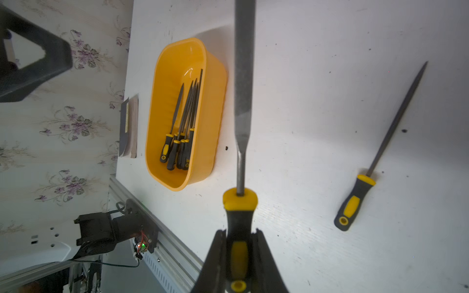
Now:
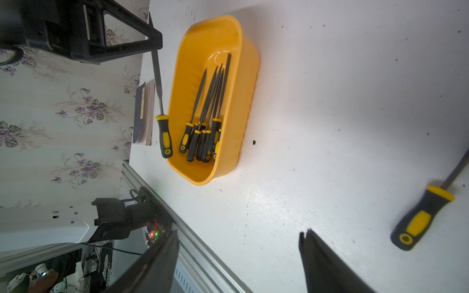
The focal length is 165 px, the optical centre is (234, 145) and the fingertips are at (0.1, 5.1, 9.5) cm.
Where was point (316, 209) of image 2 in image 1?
[279, 204]
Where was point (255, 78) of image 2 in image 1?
[224, 90]
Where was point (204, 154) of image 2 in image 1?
[183, 162]
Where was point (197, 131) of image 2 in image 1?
[176, 141]
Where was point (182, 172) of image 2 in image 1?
[162, 180]
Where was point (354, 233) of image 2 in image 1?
[309, 222]
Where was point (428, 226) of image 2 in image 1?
[359, 208]
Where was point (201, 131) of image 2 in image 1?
[180, 141]
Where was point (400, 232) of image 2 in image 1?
[339, 216]
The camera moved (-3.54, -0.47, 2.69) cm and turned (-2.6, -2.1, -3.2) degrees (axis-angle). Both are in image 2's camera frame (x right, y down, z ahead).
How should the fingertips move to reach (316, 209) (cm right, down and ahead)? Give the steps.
In image 1: (279, 204)
Lens distortion: small
Without the rotation = (279, 204) rotated by (2.6, 2.1, 3.2) degrees = (282, 199)
Shift in x = 282 − 316 = -34 px
Pixels from centre = 282 − 234 = 48 px
Depth = (focal length × move right − pixels from centre × move ahead) ÷ shift = (165 × (-3.54) − 48 × 2.69) ÷ (-34) = (-584.1 − 129.12) ÷ (-34) = -713.22 ÷ (-34) = 21.0 cm
Right of the camera ≈ 10.5 cm
Down from the camera ≈ 7.6 cm
From the fingertips = (right, down, depth) − fingertips = (10.5, 7.6, 21.0) − (0.1, 5.1, 9.5) = (10.4, 2.5, 11.5) cm
If I closed now, would that point be between the fingertips? no
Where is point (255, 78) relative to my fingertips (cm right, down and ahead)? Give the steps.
In image 1: (224, 90)
Lens distortion: small
Without the rotation = (224, 90) rotated by (2.6, 2.1, 3.2) degrees = (233, 81)
Shift in x = 233 − 255 = -22 px
Pixels from centre = 233 − 234 = -1 px
Depth = (focal length × move right − pixels from centre × move ahead) ÷ shift = (165 × (-3.54) − (-1) × 2.69) ÷ (-22) = (-584.1 − (-2.69)) ÷ (-22) = -581.41 ÷ (-22) = 26.4 cm
Right of the camera ≈ 3.3 cm
Down from the camera ≈ -10.0 cm
From the fingertips = (right, down, depth) − fingertips = (3.3, -10.0, 26.4) − (0.1, 5.1, 9.5) = (3.2, -15.1, 16.9) cm
If I closed now, would that point be between the fingertips? no
